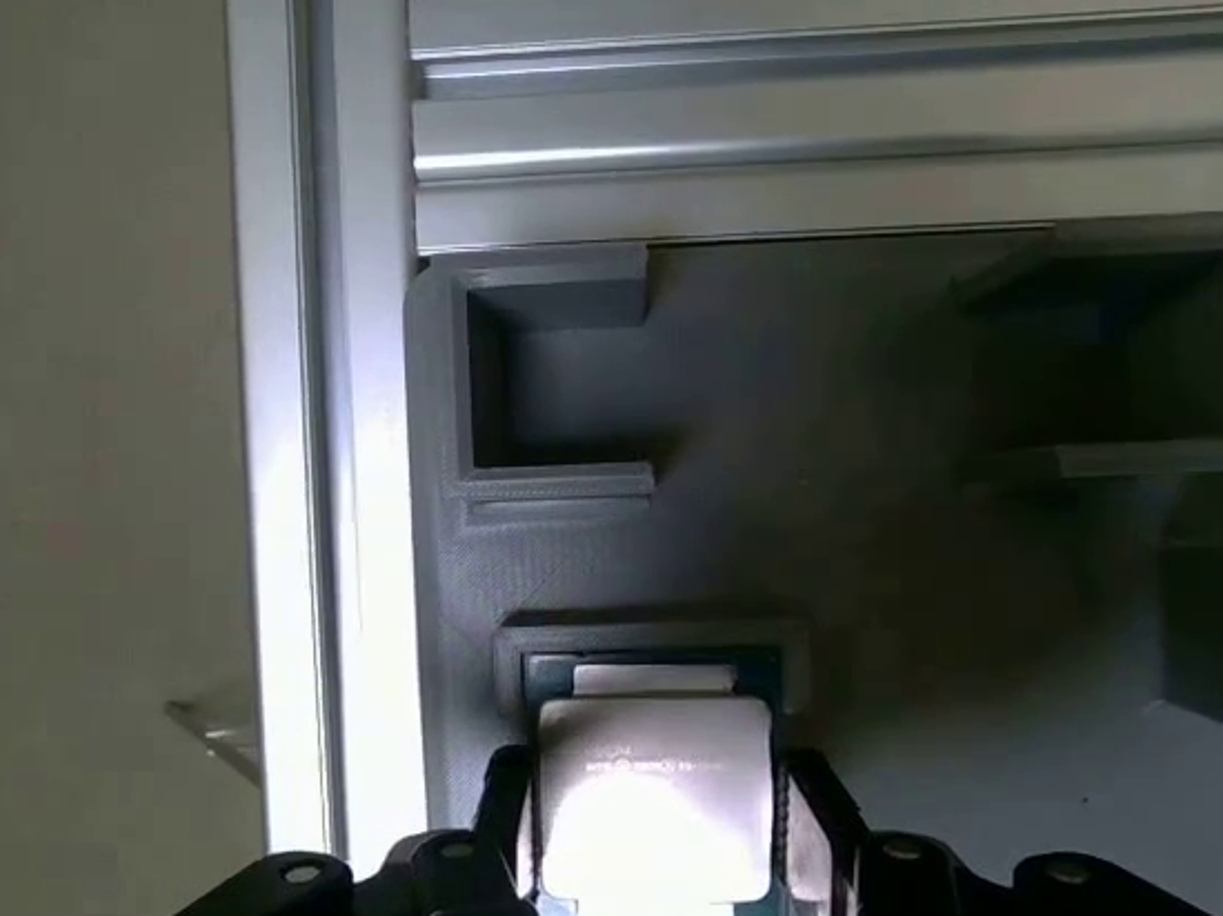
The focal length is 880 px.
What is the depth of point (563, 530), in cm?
17.1
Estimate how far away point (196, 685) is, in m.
1.006
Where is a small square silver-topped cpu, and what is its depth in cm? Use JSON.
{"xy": [652, 783], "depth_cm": 15.6}
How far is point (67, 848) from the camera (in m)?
1.021
